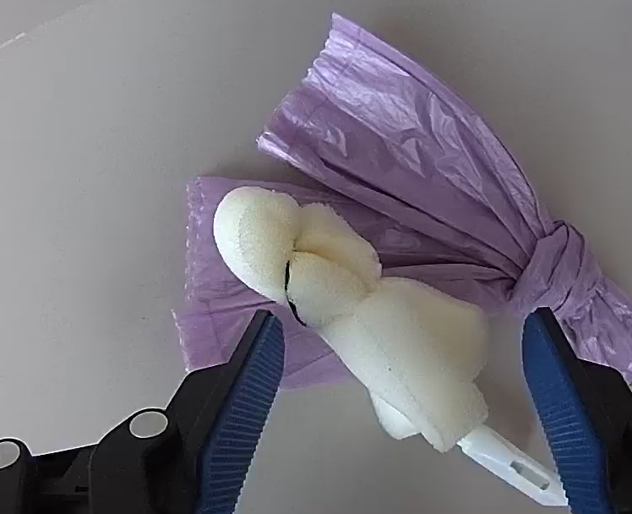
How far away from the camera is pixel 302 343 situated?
140 millimetres

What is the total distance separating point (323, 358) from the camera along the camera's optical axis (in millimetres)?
141

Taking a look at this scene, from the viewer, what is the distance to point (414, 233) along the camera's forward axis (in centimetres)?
14.7

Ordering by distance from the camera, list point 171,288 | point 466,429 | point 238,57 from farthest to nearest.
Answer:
point 238,57 → point 171,288 → point 466,429

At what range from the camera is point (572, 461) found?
0.077 metres

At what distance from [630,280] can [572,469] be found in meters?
0.125

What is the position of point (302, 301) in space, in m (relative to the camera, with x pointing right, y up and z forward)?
(-0.003, -0.009, 0.110)

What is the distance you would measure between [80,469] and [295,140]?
0.350 feet

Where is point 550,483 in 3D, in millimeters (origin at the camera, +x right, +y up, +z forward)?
(57, -60, 114)

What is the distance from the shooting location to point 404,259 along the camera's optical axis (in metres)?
0.145

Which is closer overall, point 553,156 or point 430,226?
point 430,226

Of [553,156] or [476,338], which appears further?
[553,156]

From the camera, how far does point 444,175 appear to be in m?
0.147

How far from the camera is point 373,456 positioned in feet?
0.444

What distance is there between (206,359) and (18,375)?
0.054 metres

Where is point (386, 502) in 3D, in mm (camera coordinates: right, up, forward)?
(17, -68, 131)

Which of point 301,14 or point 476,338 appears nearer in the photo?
point 476,338

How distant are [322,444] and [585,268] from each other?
92 millimetres

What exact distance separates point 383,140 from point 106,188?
8.4 centimetres

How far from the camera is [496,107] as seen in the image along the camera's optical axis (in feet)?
0.607

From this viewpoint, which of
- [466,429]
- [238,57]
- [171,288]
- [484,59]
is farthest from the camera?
[484,59]

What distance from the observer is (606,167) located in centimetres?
18.8

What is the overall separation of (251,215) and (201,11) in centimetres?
10.5
